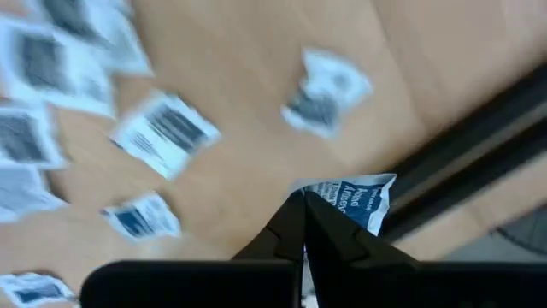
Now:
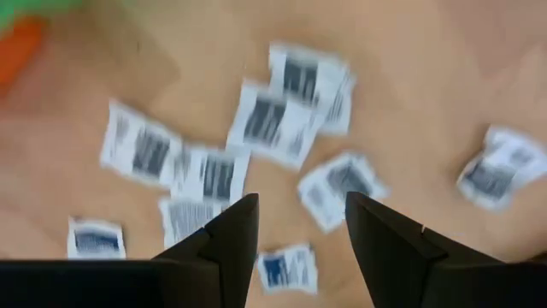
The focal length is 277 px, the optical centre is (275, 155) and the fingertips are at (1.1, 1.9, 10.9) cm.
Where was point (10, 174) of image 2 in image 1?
out of view
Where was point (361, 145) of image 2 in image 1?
[172, 83]
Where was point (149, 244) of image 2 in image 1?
out of view
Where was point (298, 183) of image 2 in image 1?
[117, 132]
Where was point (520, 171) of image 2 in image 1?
[346, 95]
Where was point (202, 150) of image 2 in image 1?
out of view
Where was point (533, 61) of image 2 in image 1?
out of view
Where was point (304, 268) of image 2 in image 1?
[163, 216]
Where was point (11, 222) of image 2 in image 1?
out of view
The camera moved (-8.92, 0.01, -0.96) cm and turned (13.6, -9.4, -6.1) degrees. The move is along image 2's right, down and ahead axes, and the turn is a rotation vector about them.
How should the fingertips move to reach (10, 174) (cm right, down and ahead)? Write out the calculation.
Same point in image 1: out of view, so can't triangulate
Estimated depth ~ 20.8 cm
Right of the camera ~ -20.1 cm
Down from the camera ~ 1.4 cm
From the fingertips = (right, down, depth) - fingertips = (-20.1, 1.4, 20.8) - (1.1, 1.9, 10.9) = (-21.2, -0.5, 9.9) cm
If I closed now, would that point be between the fingertips? no
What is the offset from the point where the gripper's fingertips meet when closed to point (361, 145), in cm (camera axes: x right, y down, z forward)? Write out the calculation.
Same point in image 1: (172, 83)
Lens distortion: small
Without the rotation = (172, 83) rotated by (-13.6, 9.4, 6.1) degrees = (228, 145)
Parallax in x = 228 - 361 = -133 px
Pixels from centre = 228 - 275 = -47 px
Depth = (focal length * move right - pixels from centre * move ahead) / parallax = (277 * (-8.92) - (-47) * (-0.96)) / (-133) = (-2470.84 - 45.12) / (-133) = -2515.96 / (-133) = 18.9 cm
Right of the camera = (x - centre x) * depth / focal length = (361 - 275) * 18.9 / 277 = 5.9 cm
Down from the camera = (y - centre y) * depth / focal length = (145 - 155) * 18.9 / 277 = -0.7 cm
From the fingertips = (right, down, depth) - fingertips = (5.9, -0.7, 18.9) - (1.1, 1.9, 10.9) = (4.8, -2.6, 8.0) cm
If I closed now, would that point be between the fingertips? no
